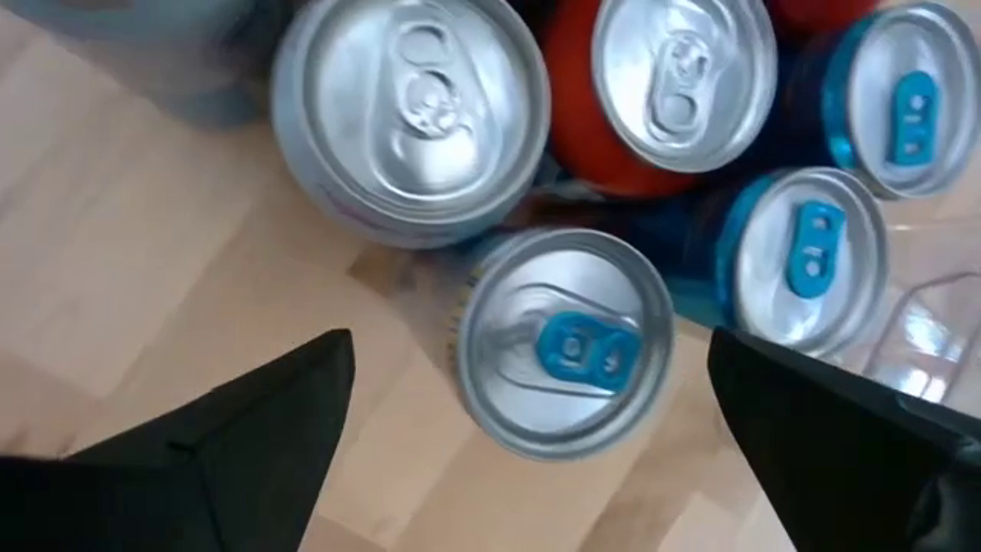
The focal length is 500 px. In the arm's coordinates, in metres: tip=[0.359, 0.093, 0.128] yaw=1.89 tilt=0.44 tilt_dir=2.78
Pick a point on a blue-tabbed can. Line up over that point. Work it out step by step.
Blue-tabbed can: at (566, 345)
Going straight down, the gripper lands at: (533, 362)
Gap right in the image ~ 0.008 m
Gap up in the image ~ 0.004 m
Image right, in the arm's axes = (cos(yaw), sin(yaw)) = (cos(1.89), sin(1.89)) = (-0.314, 0.949)
Image up, in the arm's axes = (-sin(yaw), cos(yaw)) = (-0.949, -0.314)
Move = gap right * image right + gap up * image up = 0.008 * (-0.314, 0.949) + 0.004 * (-0.949, -0.314) = (-0.006, 0.006) m
New position = tip + move = (0.359, 0.093) + (-0.006, 0.006) = (0.353, 0.099) m
Distance to move = sqrt((-0.006)**2 + 0.006**2) = 0.008 m
Lined up before the move (within 0.02 m)? 0.008 < 0.02, so yes
